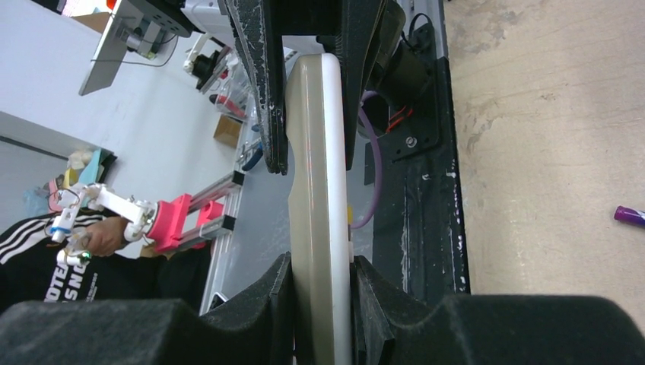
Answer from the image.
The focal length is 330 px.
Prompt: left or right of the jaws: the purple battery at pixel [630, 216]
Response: Right, as far as I can tell.

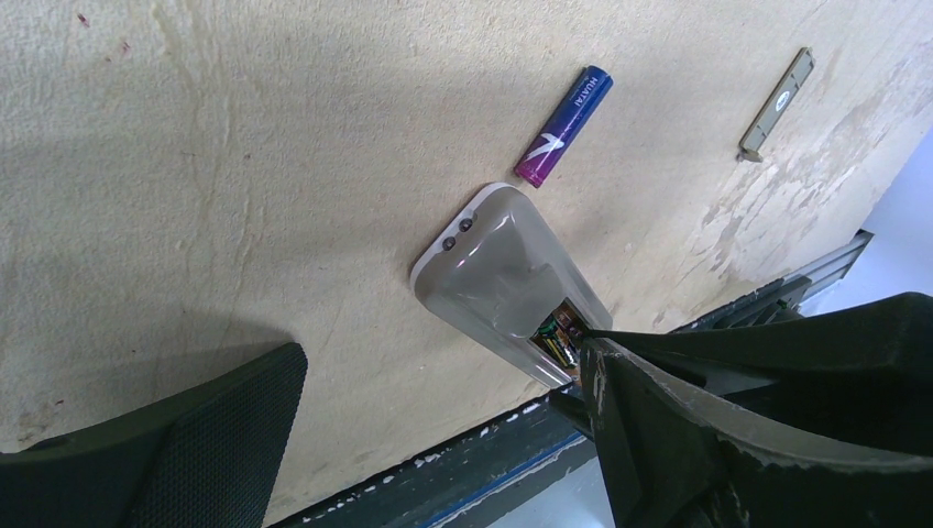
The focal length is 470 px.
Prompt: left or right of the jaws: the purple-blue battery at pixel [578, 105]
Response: Right, as far as I can tell.

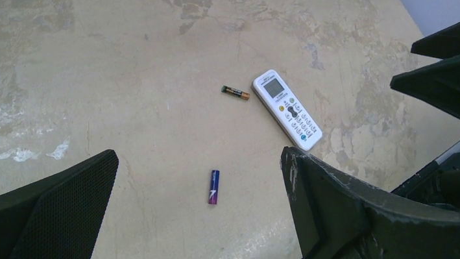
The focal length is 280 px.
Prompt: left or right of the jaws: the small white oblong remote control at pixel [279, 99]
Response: Right, as far as I can tell.

